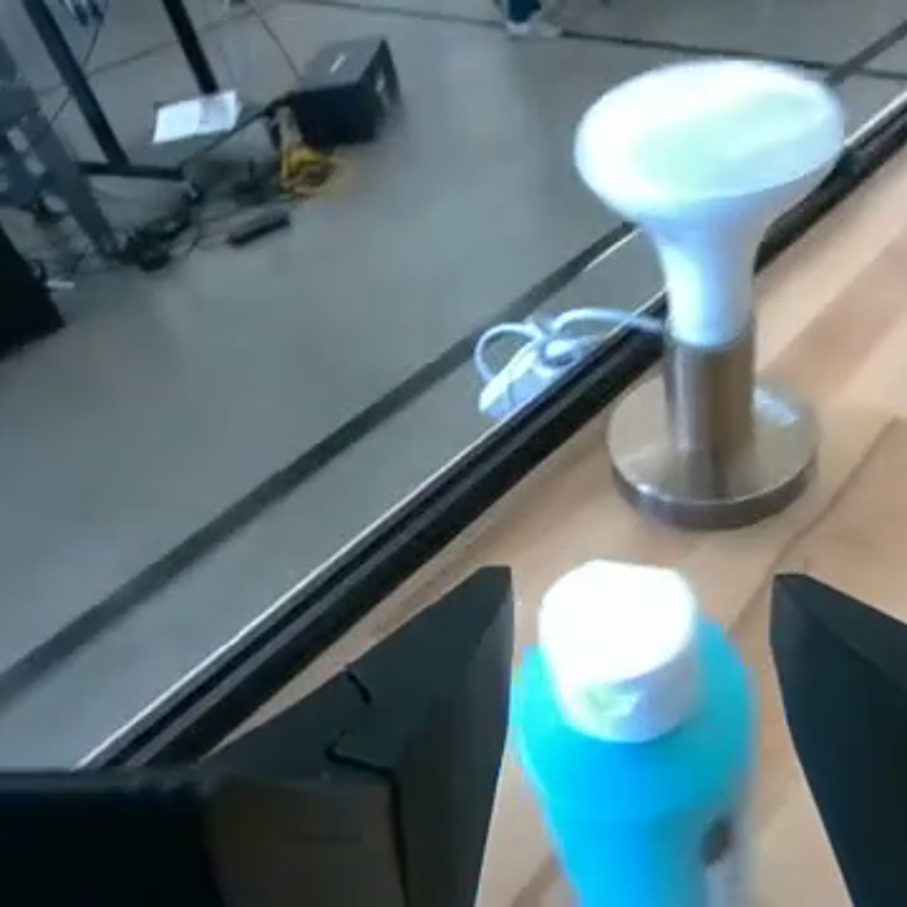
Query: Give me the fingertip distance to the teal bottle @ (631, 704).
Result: 15 mm
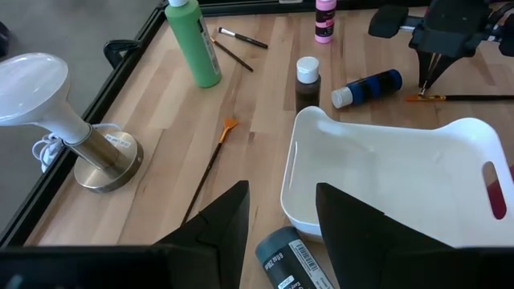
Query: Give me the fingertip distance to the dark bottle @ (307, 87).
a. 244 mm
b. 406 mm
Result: a. 244 mm
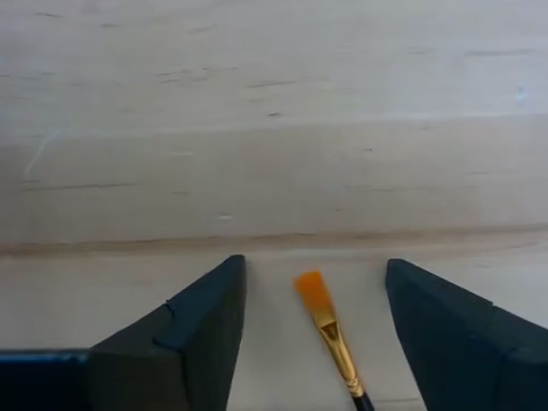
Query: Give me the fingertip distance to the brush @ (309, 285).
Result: 13 mm
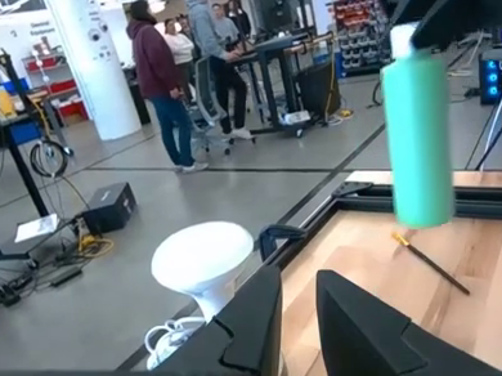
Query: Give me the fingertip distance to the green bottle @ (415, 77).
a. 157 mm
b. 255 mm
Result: b. 255 mm
